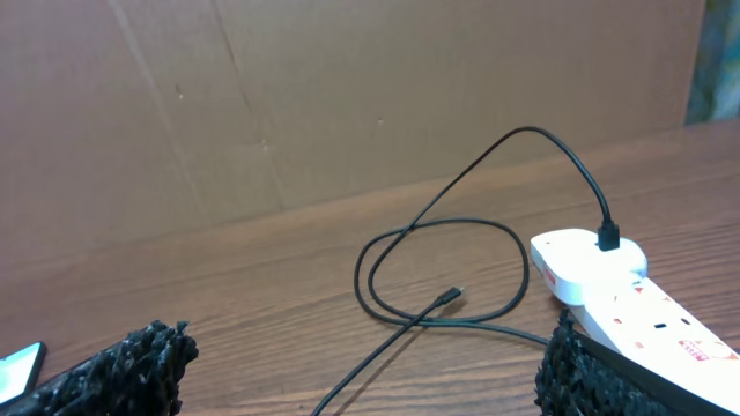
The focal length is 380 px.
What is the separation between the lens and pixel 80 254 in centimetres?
68.8

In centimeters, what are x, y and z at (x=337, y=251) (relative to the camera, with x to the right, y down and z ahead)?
(-3.8, 5.9, 49.1)

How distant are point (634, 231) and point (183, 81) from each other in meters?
0.626

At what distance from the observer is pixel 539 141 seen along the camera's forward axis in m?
0.602

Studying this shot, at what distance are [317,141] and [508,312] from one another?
0.395 m

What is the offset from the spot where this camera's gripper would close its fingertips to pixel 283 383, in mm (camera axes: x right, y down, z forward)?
(-71, 116, 225)

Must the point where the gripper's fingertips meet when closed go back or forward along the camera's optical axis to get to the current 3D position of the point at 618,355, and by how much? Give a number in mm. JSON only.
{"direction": "back", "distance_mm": 21}

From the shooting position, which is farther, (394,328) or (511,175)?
(511,175)

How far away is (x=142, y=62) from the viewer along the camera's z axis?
1.829 ft

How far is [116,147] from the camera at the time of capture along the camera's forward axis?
24.06 inches

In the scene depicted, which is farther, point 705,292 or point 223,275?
point 223,275

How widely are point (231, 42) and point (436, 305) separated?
466 mm

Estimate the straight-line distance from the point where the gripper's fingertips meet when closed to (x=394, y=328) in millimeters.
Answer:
265

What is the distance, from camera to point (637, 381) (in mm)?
65

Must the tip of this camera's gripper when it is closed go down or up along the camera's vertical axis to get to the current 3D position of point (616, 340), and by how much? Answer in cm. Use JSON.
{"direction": "down", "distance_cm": 5.8}

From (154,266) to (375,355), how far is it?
42.1 cm

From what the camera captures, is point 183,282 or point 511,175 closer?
point 183,282

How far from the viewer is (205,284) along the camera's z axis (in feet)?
1.617

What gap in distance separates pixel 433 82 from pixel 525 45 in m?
0.141

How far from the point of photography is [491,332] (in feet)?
1.040

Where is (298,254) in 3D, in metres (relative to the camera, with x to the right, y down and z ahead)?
(-0.091, 0.065, 0.505)

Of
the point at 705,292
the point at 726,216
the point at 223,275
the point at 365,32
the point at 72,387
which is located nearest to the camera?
the point at 72,387

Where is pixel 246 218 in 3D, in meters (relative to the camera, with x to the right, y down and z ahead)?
(-0.210, 0.022, 0.657)

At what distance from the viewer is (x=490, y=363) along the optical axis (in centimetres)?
29.1

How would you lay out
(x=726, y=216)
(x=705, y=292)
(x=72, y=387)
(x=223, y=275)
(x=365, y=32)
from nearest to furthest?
1. (x=72, y=387)
2. (x=705, y=292)
3. (x=726, y=216)
4. (x=223, y=275)
5. (x=365, y=32)

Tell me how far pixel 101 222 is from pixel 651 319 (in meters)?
0.793

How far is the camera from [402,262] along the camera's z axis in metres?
0.434
